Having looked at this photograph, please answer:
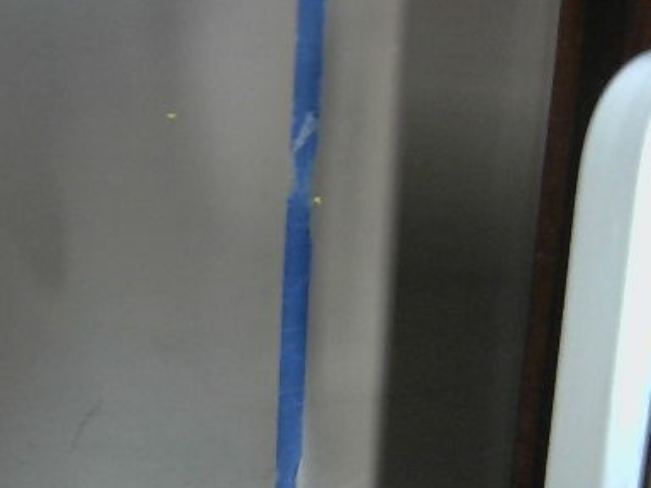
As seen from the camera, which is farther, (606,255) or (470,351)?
(470,351)

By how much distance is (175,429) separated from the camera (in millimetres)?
250

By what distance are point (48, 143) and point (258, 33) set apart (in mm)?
74

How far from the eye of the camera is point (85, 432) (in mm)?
236

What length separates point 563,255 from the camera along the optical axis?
300 millimetres

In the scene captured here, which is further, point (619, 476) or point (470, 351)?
point (470, 351)

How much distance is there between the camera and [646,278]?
5.55 inches

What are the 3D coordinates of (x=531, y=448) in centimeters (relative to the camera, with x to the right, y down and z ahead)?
(8.0, 8.0, 31.2)

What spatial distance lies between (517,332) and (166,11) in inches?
6.98

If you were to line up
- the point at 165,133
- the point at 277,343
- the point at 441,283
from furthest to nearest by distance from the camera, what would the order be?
the point at 441,283 > the point at 277,343 > the point at 165,133

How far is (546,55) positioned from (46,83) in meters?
0.181

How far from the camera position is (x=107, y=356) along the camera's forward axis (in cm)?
23.7

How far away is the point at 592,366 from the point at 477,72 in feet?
0.545

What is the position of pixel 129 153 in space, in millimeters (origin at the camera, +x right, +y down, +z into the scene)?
(-59, -27, 233)

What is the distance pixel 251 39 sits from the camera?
247mm

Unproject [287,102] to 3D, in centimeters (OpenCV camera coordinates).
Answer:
(-1.2, -4.5, 25.4)

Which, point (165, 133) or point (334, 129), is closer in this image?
point (165, 133)

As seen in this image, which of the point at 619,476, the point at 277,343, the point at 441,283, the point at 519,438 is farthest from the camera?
the point at 519,438

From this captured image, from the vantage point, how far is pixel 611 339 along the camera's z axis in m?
0.141

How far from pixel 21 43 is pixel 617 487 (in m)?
0.183

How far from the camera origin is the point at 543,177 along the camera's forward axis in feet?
1.002

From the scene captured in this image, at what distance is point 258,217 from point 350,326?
52mm

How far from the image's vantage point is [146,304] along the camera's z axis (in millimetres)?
240
